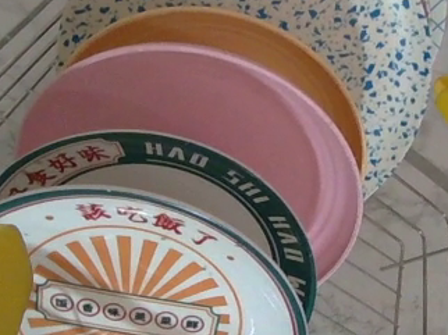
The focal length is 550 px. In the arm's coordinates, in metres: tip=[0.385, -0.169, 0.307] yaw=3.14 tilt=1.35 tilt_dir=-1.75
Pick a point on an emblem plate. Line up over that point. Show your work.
Emblem plate: at (123, 306)
Going straight down, the gripper lands: below the image
Error right in the image ~ 0.039 m
Error up in the image ~ 0.061 m
Image right, in the arm's axes = (cos(yaw), sin(yaw)) = (cos(3.14), sin(3.14)) = (-1.000, 0.002)
Image up, in the arm's axes = (-sin(yaw), cos(yaw)) = (-0.002, -1.000)
Move = error right * image right + error up * image up = 0.039 * (-1.000, 0.002) + 0.061 * (-0.002, -1.000) = (-0.039, -0.061) m
New position = tip + move = (0.385, -0.169) + (-0.039, -0.061) = (0.346, -0.230) m
Length of the move = sqrt((-0.039)**2 + (-0.061)**2) = 0.072 m
Already lined up (within 0.02 m)? 0.072 >= 0.02, so no
